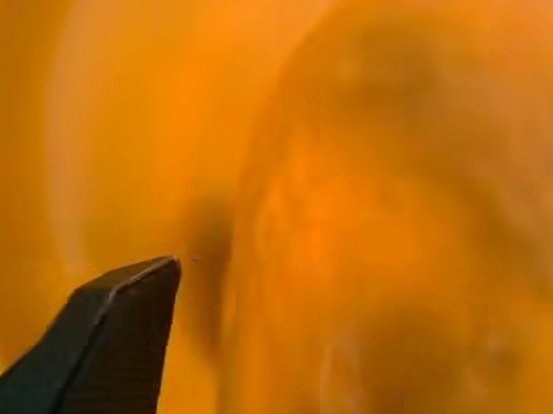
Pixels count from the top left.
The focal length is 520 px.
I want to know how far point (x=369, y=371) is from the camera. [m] 0.065 m
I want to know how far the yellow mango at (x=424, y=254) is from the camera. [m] 0.068 m
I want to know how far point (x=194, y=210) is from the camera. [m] 0.112 m
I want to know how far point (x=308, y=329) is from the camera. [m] 0.070 m
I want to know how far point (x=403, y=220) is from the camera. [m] 0.069 m
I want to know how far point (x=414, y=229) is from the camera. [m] 0.069 m
